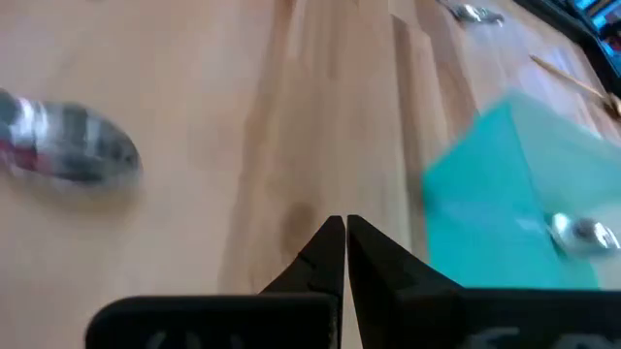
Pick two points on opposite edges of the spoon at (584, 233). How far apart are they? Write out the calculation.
Real size: about 2.7 cm
Edge pixels: (580, 254), (587, 218)
Apparent size = sqrt((587 - 580)^2 + (254 - 218)^2) = 37 px
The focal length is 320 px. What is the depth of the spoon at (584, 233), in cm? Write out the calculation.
Distance = focal length * real size / apparent size = 320 * 2.7 / 37 = 23.4 cm
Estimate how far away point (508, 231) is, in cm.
12.7
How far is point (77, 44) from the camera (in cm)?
13.8
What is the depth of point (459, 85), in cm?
27.8
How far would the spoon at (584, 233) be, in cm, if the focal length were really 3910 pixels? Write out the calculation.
Distance = focal length * real size / apparent size = 3910 * 2.7 / 37 = 285.3 cm
